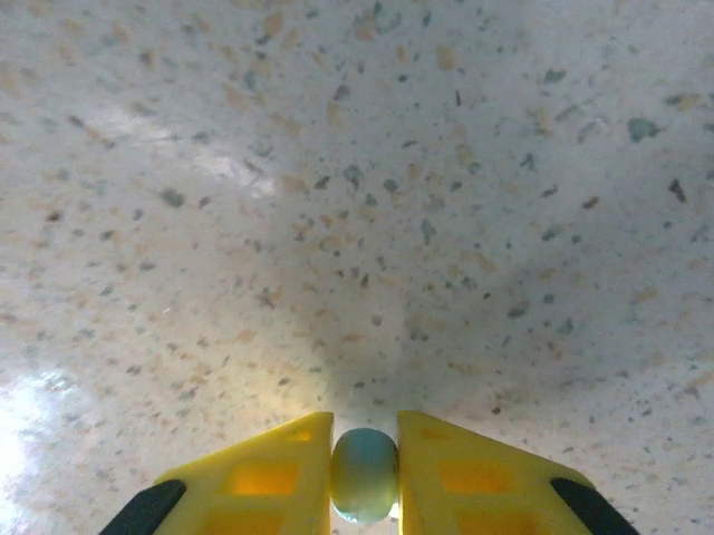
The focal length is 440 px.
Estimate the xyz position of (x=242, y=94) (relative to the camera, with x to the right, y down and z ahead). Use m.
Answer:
(-0.016, -0.025, 0.061)

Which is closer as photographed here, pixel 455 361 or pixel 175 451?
pixel 455 361

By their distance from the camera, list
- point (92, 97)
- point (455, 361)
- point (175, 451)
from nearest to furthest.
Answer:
point (92, 97) < point (455, 361) < point (175, 451)

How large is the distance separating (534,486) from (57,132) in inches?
3.48

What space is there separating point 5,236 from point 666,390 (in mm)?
130

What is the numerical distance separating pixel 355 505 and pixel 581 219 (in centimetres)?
6.6

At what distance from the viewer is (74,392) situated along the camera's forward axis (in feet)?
0.34

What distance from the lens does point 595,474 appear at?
10.3 cm

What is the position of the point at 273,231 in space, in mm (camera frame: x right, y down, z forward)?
(-14, -7, 73)

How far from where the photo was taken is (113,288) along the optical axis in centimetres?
8.4

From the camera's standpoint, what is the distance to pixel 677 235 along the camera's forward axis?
6.7cm

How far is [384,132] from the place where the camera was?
63mm

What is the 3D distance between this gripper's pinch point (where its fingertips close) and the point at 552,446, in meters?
0.04

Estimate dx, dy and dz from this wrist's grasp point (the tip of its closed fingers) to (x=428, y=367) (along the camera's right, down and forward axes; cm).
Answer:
(1.3, -1.5, -0.5)

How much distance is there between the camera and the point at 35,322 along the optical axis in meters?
0.09

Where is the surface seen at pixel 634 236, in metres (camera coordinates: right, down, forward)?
(0.043, -0.006, 0.068)

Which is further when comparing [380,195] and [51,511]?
[51,511]

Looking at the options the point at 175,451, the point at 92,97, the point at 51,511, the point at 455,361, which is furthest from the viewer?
the point at 51,511

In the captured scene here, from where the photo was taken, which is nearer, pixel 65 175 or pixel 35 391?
pixel 65 175

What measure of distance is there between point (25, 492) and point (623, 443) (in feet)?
0.55

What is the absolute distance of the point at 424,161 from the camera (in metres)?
0.07

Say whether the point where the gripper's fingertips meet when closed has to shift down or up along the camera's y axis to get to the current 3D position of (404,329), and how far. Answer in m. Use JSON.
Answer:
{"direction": "up", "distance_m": 0.024}

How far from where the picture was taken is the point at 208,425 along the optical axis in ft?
0.35

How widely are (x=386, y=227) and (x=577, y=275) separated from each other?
33 millimetres

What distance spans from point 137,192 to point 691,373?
0.11 meters

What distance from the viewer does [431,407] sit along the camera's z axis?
0.311ft

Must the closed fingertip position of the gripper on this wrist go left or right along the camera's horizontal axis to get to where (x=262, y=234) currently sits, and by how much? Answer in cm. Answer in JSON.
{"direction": "left", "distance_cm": 1.8}
